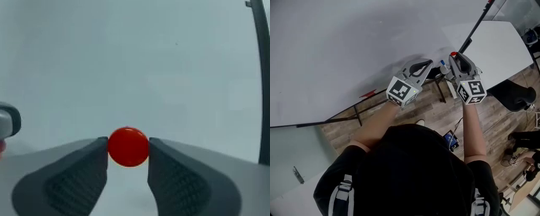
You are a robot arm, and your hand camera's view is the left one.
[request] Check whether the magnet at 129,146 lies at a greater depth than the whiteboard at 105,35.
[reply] No.
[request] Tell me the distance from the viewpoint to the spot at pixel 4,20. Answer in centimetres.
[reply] About 22.3cm.
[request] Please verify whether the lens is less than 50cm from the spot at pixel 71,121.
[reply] Yes.
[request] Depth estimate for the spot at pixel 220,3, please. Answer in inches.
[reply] About 7.5in.
